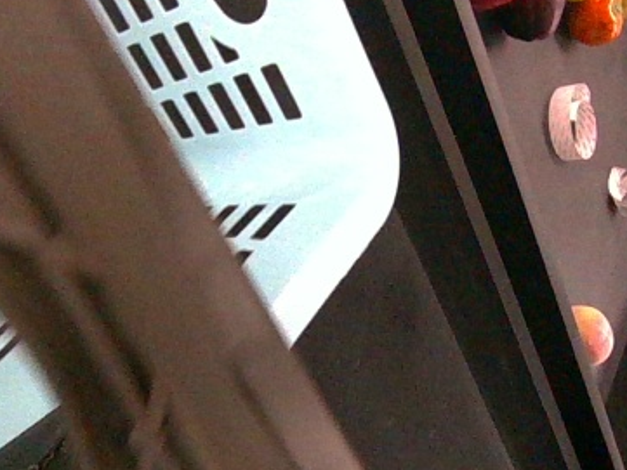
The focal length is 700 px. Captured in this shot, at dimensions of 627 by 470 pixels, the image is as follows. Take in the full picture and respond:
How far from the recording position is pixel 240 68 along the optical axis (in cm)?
29.0

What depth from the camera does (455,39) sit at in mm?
638

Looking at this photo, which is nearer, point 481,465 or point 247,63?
point 247,63

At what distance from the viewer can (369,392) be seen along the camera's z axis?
2.021 feet

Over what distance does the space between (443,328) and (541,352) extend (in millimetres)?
180

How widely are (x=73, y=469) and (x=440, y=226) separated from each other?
0.582m

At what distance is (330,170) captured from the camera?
0.955 ft

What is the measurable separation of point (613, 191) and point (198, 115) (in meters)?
0.968

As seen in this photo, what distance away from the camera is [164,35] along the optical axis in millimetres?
293

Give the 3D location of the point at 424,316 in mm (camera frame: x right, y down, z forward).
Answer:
(113, 78, 687)

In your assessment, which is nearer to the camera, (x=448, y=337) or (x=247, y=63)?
(x=247, y=63)

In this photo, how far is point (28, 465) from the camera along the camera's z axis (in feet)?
0.259

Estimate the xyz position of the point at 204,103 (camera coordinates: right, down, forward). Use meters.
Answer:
(-0.047, -0.059, 0.309)

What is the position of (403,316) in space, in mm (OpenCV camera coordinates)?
(89, 75, 661)

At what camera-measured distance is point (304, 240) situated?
0.262m

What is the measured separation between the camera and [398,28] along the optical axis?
54.8 centimetres

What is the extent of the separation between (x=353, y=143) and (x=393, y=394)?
1.336 feet

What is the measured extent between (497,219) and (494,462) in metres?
0.286

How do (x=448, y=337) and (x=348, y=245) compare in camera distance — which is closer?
(x=348, y=245)

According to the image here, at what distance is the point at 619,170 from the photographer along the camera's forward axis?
1.141 meters
